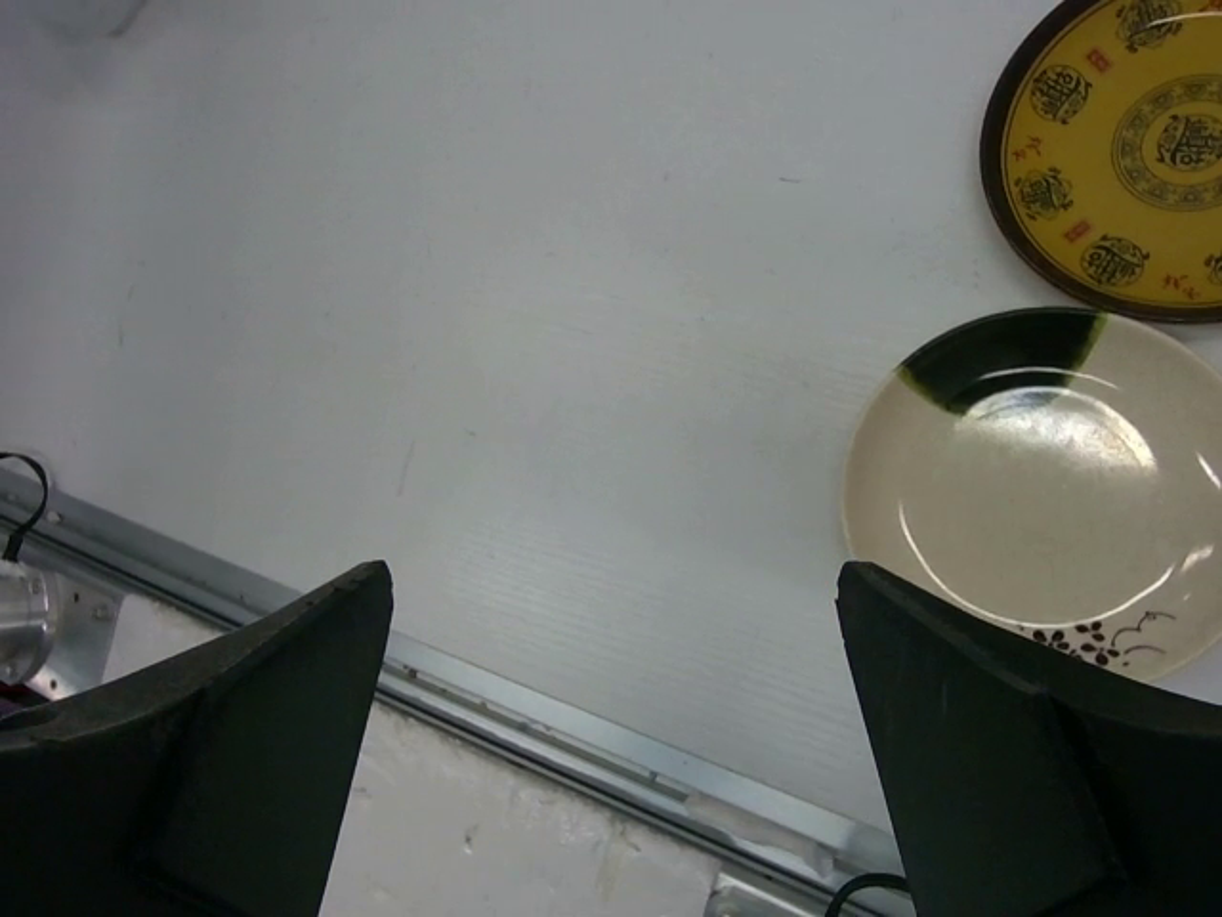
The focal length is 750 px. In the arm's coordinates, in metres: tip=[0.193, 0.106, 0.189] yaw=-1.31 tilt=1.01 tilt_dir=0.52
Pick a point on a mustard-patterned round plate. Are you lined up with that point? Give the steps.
Mustard-patterned round plate: pixel (1100, 144)
Spot straight below the gripper: (785, 566)
Offset right in the picture ≈ 0.134 m
Offset up in the picture ≈ 0.169 m
Picture right, in the arm's axes = (cos(yaw), sin(yaw)) = (cos(-1.31), sin(-1.31)) = (0.258, -0.966)
Picture up, in the arm's axes = (-sin(yaw), cos(yaw)) = (0.966, 0.258)
Move = offset right × picture right + offset up × picture up = 0.134 × (0.258, -0.966) + 0.169 × (0.966, 0.258) = (0.198, -0.086) m
Target = tip + move = (0.193, 0.106) + (0.198, -0.086) = (0.391, 0.020) m
Distance to move = √(0.198² + (-0.086)²) = 0.216 m
Lined up (within 0.02 m)? 0.216 ≥ 0.02, so no
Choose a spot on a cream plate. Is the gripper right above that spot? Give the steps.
Cream plate: pixel (1033, 478)
Spot straight below the gripper: (785, 566)
Offset right in the picture ≈ 0.101 m
Offset up in the picture ≈ 0.035 m
Picture right, in the arm's axes = (cos(yaw), sin(yaw)) = (cos(-1.31), sin(-1.31)) = (0.258, -0.966)
Picture up, in the arm's axes = (-sin(yaw), cos(yaw)) = (0.966, 0.258)
Move = offset right × picture right + offset up × picture up = 0.101 × (0.258, -0.966) + 0.035 × (0.966, 0.258) = (0.060, -0.089) m
Target = tip + move = (0.193, 0.106) + (0.060, -0.089) = (0.253, 0.017) m
Distance to move = √(0.060² + (-0.089)²) = 0.107 m
Lined up (within 0.02 m)? 0.107 ≥ 0.02, so no
